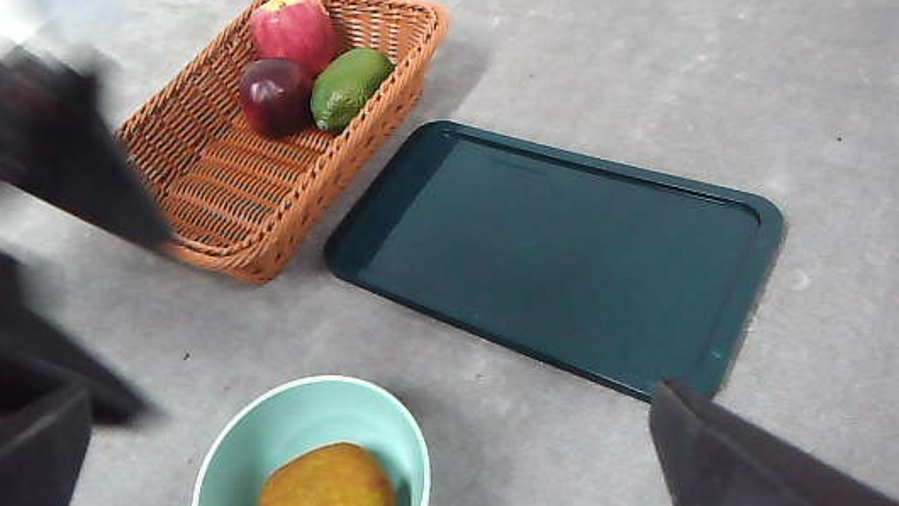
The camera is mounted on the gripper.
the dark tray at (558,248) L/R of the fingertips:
right
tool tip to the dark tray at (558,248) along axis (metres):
0.36
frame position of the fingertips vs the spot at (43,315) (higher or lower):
lower
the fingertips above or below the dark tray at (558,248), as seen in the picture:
below
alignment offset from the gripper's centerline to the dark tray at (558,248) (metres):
right by 0.12 / down by 0.13
